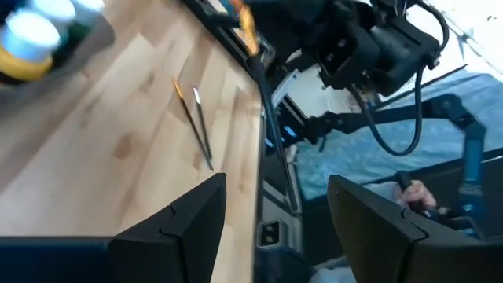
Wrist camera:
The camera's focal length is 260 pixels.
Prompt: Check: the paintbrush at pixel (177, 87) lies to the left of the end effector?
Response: Yes

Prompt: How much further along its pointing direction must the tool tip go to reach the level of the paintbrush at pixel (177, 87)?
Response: 335 millimeters

